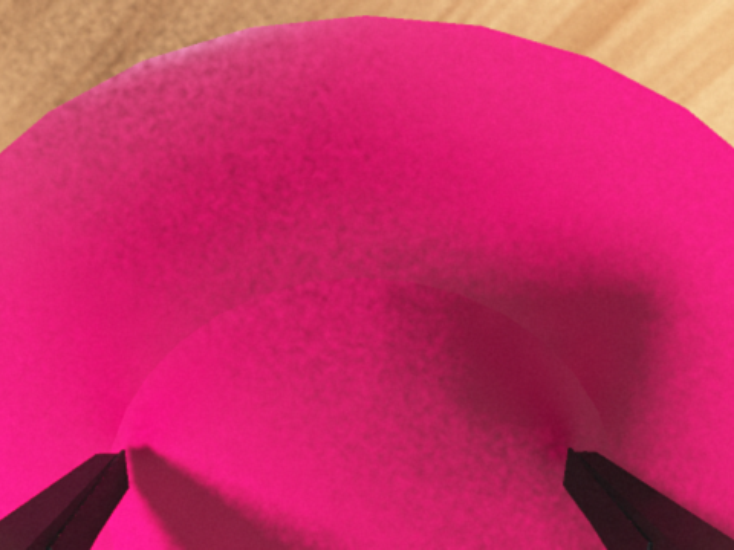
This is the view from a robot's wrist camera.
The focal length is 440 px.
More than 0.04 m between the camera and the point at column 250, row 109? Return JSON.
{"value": true}

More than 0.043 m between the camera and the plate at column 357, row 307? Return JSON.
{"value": true}

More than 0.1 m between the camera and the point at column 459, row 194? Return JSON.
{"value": false}

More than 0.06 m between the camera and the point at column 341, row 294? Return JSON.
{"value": true}

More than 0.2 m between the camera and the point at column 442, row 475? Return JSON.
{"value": false}

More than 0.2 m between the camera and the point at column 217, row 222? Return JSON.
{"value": false}

